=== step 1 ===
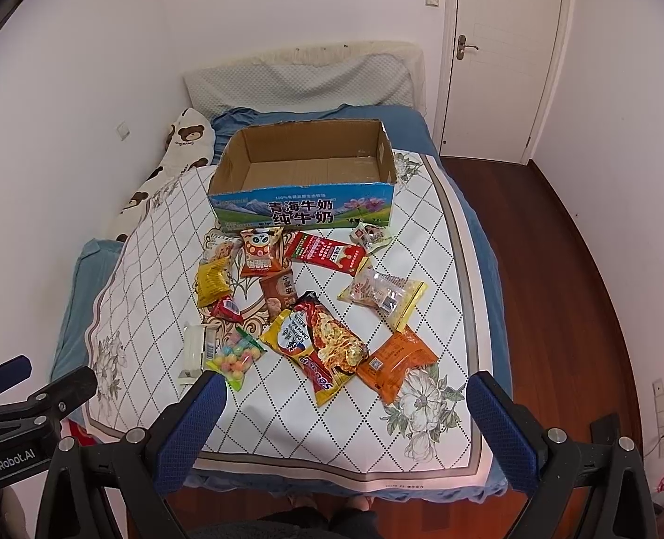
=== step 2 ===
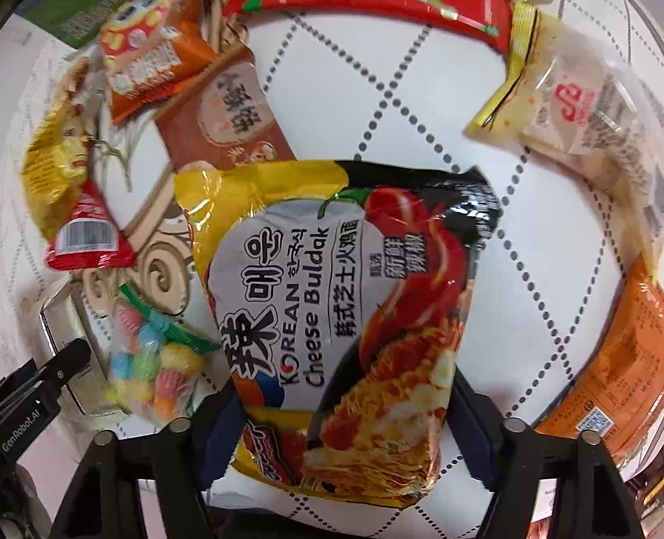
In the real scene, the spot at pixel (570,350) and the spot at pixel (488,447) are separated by eight centimetres, point to point.
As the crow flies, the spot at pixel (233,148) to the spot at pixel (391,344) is ten centimetres.
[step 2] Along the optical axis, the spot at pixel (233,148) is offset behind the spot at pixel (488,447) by five centimetres.
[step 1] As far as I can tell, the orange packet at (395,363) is forty-one centimetres from the camera.
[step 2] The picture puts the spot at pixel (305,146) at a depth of eleven centimetres.
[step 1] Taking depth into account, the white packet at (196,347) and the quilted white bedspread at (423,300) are forty-one centimetres apart.
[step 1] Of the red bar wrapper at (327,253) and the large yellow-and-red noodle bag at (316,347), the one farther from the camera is the red bar wrapper.
